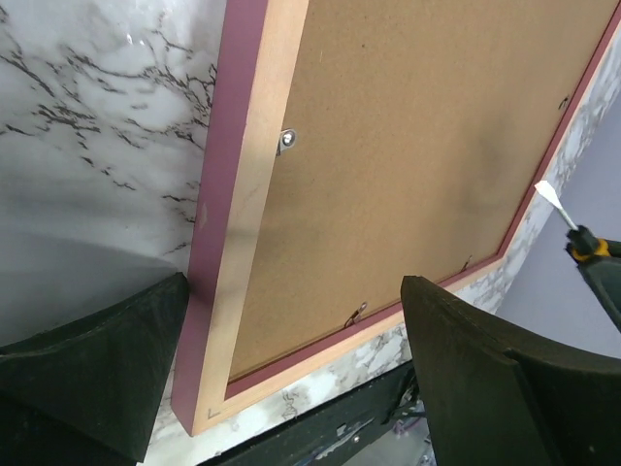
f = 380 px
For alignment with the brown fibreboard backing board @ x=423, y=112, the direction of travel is right.
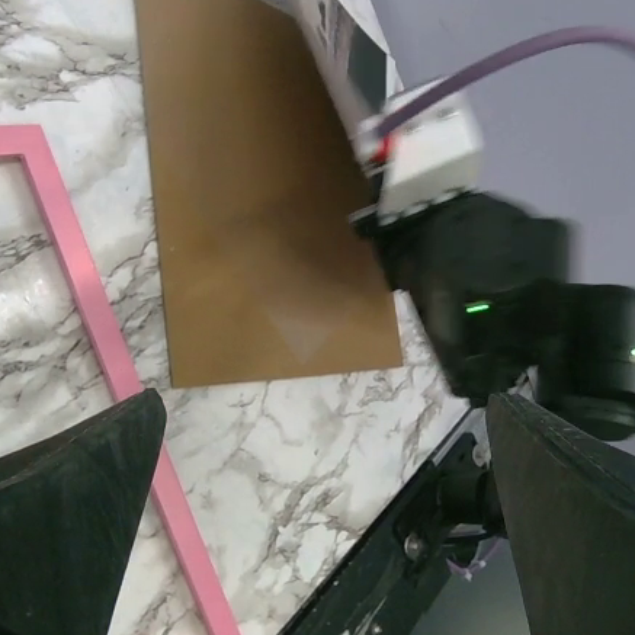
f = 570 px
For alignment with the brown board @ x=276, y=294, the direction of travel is left.
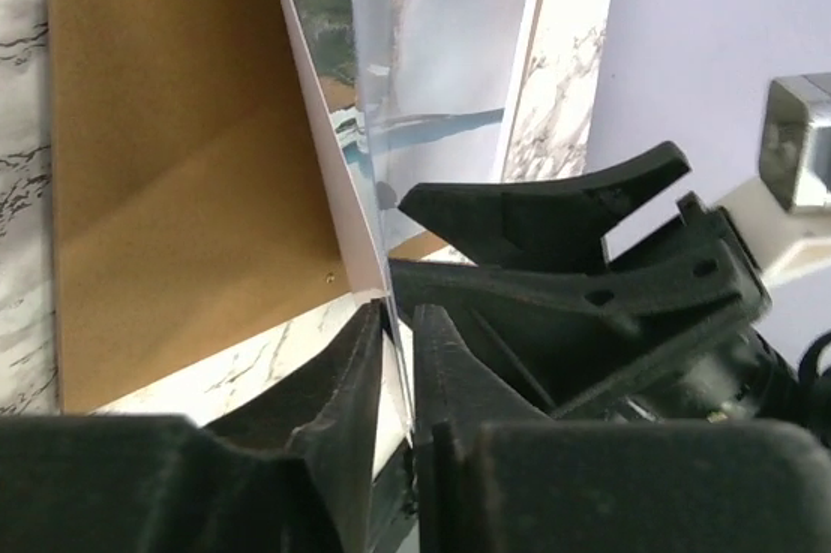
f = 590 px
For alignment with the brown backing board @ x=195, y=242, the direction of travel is left.
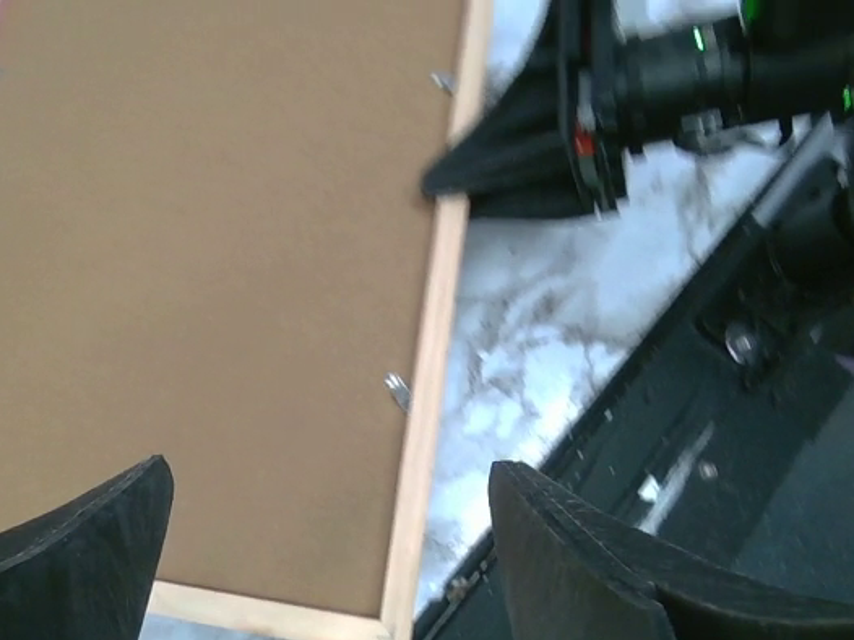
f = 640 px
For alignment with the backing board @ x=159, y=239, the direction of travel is left.
